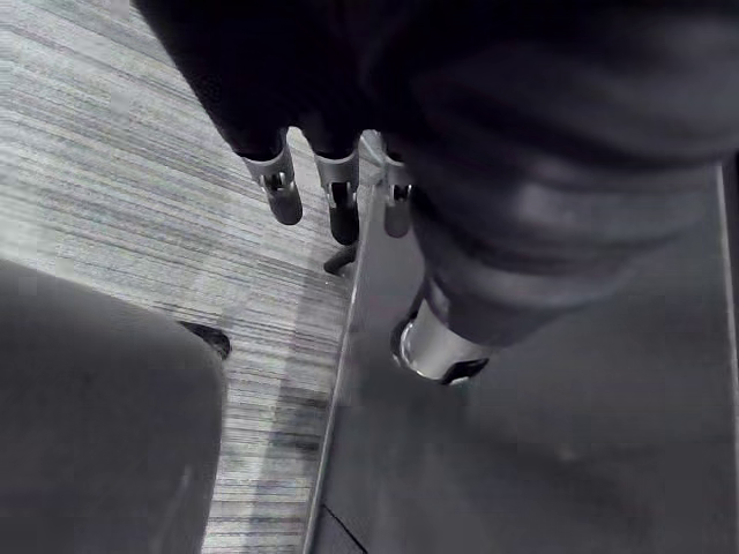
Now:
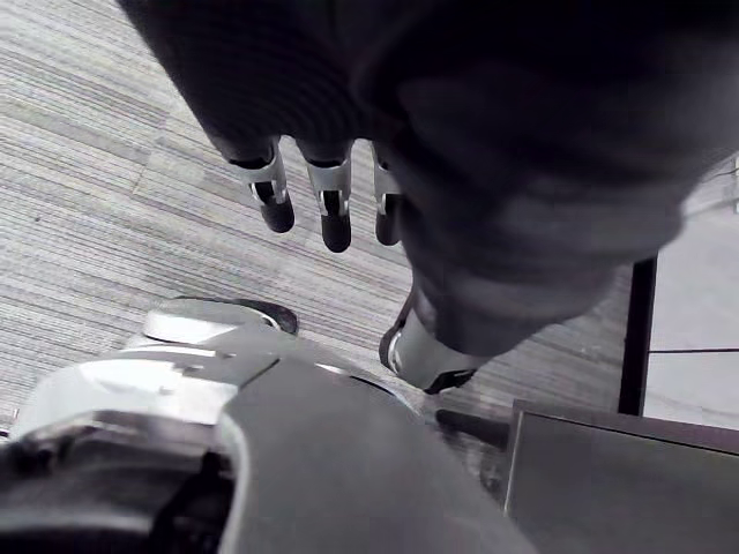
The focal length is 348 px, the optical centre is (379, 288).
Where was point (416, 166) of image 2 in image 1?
on the gripper
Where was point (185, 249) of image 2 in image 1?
[26, 69]
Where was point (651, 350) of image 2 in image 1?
hidden
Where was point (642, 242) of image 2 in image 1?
on the gripper
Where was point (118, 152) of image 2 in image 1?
out of view
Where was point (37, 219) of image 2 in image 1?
out of view
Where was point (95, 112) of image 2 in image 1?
out of view
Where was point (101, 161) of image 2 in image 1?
out of view
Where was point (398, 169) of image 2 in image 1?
on the gripper
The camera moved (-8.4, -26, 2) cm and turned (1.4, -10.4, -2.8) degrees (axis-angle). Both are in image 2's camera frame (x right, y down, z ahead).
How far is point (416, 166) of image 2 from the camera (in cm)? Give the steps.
Same point in image 1: it moves with the camera, so can't triangulate
Depth: about 6.9 cm
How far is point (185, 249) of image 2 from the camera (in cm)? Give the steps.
Same point in image 1: (26, 69)
Lens distortion: too large to triangulate
Depth: about 55.3 cm
